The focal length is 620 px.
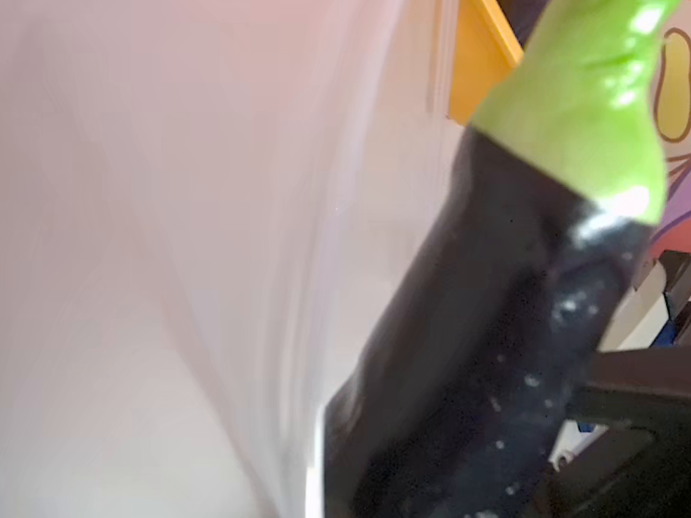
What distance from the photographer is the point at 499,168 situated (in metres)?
0.087

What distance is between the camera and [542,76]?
0.083m

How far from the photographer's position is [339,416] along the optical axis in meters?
0.109

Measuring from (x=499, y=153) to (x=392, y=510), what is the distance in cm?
5.6

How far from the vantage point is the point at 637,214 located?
0.085m

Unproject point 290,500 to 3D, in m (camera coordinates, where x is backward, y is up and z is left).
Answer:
(-0.091, -0.031, 0.008)

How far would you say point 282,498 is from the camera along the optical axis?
94mm

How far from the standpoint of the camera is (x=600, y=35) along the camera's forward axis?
7.9 centimetres

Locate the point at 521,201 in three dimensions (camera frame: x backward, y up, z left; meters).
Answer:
(-0.086, 0.008, -0.024)

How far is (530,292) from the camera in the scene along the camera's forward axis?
0.292 feet

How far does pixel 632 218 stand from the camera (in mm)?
85

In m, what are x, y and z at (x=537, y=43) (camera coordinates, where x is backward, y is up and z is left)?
(-0.085, 0.028, -0.027)

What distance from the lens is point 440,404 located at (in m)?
0.100
